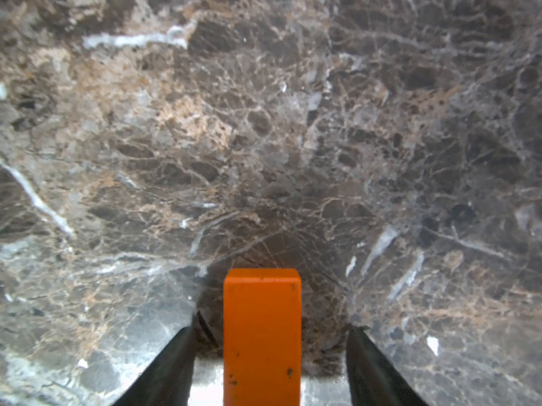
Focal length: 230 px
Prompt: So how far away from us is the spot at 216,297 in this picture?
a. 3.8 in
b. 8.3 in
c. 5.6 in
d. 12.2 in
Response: a. 3.8 in

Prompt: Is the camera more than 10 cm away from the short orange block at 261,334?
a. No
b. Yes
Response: a. No

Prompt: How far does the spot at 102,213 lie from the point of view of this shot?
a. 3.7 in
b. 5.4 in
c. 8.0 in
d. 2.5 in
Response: a. 3.7 in

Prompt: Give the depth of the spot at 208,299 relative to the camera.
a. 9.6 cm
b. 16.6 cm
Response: a. 9.6 cm

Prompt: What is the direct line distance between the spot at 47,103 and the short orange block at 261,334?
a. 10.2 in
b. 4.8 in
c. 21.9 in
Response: b. 4.8 in

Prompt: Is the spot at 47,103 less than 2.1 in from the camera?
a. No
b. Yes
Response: a. No

